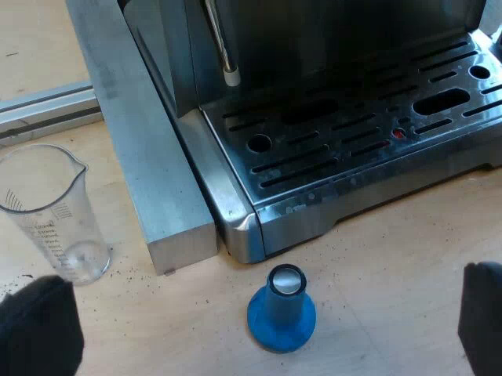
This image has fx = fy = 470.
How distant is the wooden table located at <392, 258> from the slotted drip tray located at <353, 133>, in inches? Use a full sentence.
The straight-line distance between the slotted drip tray located at <353, 133> and the wooden table located at <392, 258> is 4.2 in.

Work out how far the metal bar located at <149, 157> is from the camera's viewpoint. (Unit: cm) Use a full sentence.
The metal bar located at <149, 157> lies at roughly 37.5 cm from the camera.

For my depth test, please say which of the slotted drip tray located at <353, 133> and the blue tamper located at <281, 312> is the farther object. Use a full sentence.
Depth comparison of the slotted drip tray located at <353, 133> and the blue tamper located at <281, 312>: the farther is the slotted drip tray.

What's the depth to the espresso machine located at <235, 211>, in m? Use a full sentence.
Measured from the camera, the espresso machine located at <235, 211> is 0.344 m away.

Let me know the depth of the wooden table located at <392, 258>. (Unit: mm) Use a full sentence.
Along the camera's viewing axis, the wooden table located at <392, 258> is 390 mm out.

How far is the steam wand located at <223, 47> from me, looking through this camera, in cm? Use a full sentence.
The camera sees the steam wand located at <223, 47> at a depth of 36.0 cm.

